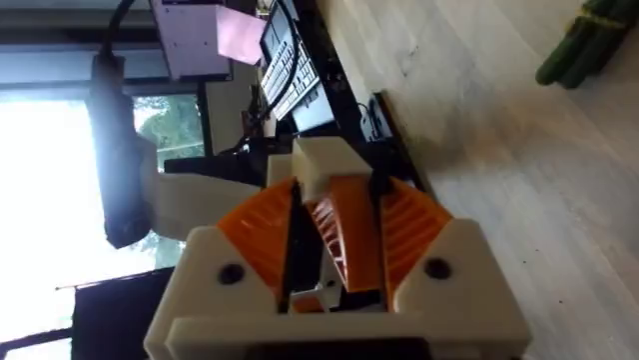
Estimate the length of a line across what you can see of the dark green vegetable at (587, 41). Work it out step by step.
Actual span ~ 3.3 cm
Endpoints: (568, 28), (611, 57)
Span in pixels = sqrt((611 - 568)**2 + (57 - 28)**2) = 52 px
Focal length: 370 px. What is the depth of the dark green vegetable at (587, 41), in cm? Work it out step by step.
Depth = focal length * actual span / span in pixels = 370 * 3.3 / 52 = 23.5 cm
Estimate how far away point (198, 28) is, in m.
1.93
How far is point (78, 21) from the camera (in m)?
2.70
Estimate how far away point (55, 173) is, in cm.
299.7
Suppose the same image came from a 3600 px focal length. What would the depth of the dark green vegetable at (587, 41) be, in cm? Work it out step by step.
Depth = focal length * actual span / span in pixels = 3600 * 3.3 / 52 = 228.5 cm
